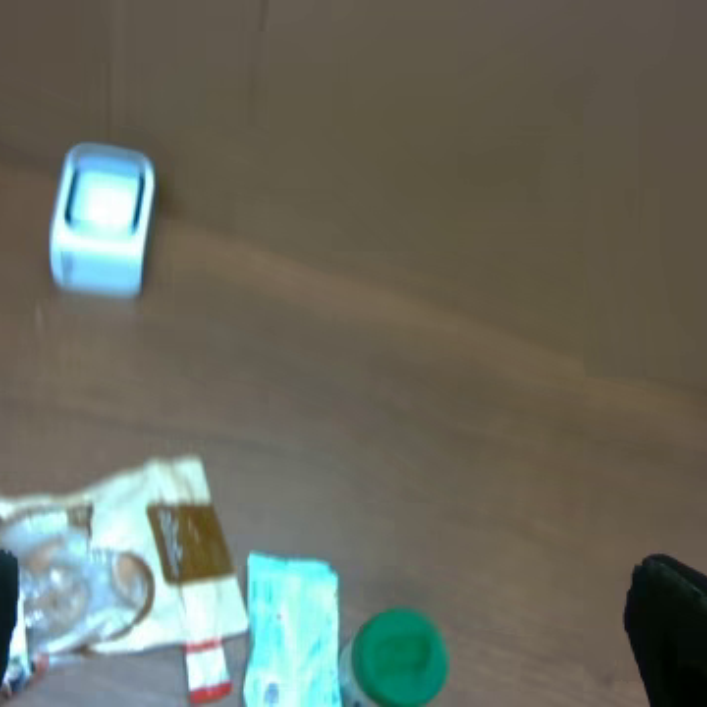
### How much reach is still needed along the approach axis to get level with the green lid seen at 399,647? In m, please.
0.255 m.

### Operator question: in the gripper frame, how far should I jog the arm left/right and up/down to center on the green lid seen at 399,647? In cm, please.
5.1 cm right / 31.1 cm down.

